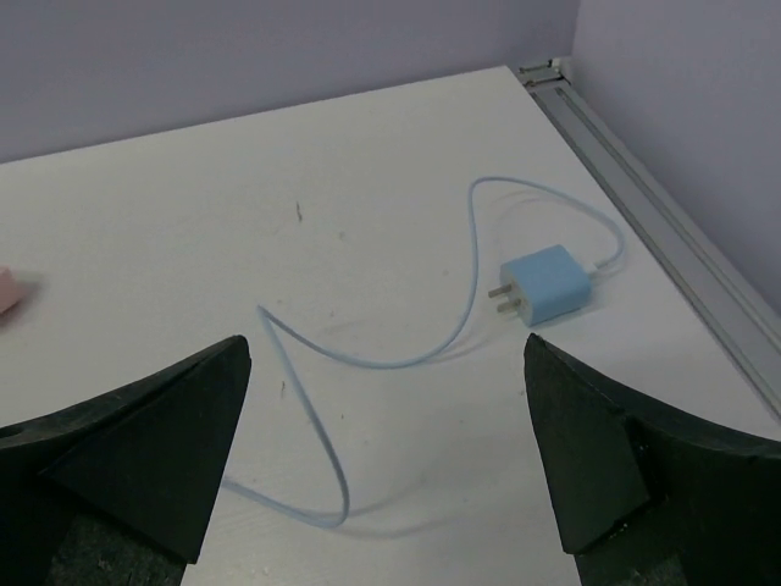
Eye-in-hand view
If you cropped rows off the bottom of the photo one at a time, which of the plug located at x=546, y=283 or the metal rail located at x=659, y=195 would disappear first? Format: JSON
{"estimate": "the plug"}
Suppose a toy car drives from the metal rail located at x=659, y=195 straight to the photo's left side. Does it have to cross the middle of the photo? Format: JSON
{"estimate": "yes"}
Which direction, left or right, would a camera pan that heads toward the metal rail located at x=659, y=195? Format: JSON
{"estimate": "right"}
